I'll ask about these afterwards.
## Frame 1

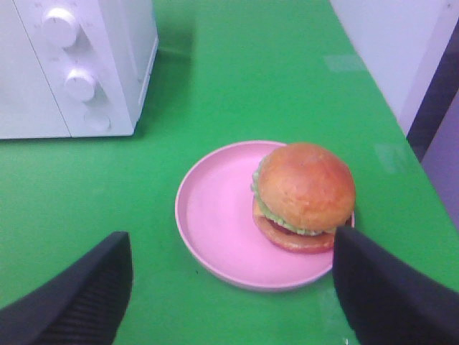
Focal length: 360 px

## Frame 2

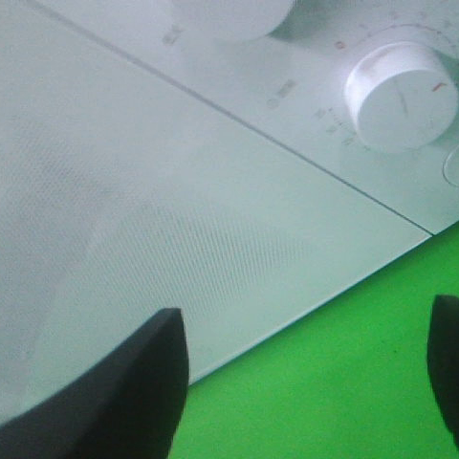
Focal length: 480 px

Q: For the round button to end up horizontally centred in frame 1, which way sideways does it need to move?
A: Right.
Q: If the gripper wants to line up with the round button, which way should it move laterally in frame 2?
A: Right.
